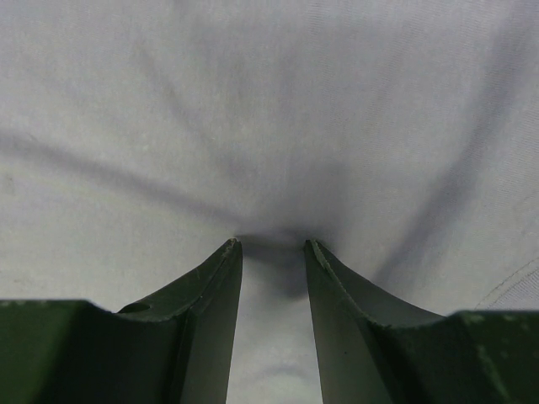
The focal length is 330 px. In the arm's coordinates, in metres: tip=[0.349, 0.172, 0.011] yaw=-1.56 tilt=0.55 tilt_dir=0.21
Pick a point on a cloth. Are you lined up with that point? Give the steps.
Cloth: pixel (171, 128)
Spot straight below the gripper: (273, 245)
Error right in the image ≈ -0.042 m
Error up in the image ≈ 0.051 m
Image right, in the arm's axes = (cos(yaw), sin(yaw)) = (cos(-1.56), sin(-1.56)) = (0.011, -1.000)
Image up, in the arm's axes = (-sin(yaw), cos(yaw)) = (1.000, 0.011)
Move = error right · image right + error up · image up = -0.042 · (0.011, -1.000) + 0.051 · (1.000, 0.011) = (0.051, 0.043) m
Target = tip + move = (0.349, 0.172) + (0.051, 0.043) = (0.400, 0.215) m
Length of the move = √(0.051² + 0.043²) = 0.067 m
Lined up (within 0.02 m)? 0.067 ≥ 0.02, so no
